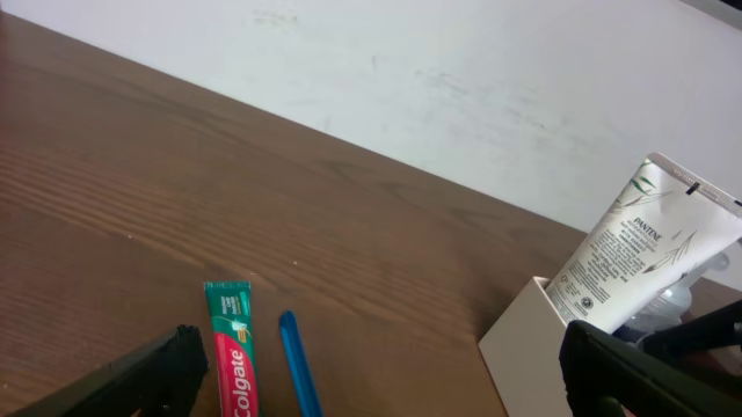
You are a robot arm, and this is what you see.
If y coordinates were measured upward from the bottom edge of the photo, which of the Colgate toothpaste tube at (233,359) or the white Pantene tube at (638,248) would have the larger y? the white Pantene tube
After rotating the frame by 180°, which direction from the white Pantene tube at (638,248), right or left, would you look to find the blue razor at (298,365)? right
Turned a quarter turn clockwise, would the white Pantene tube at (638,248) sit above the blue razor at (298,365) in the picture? no
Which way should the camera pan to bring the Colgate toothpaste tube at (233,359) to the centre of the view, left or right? left
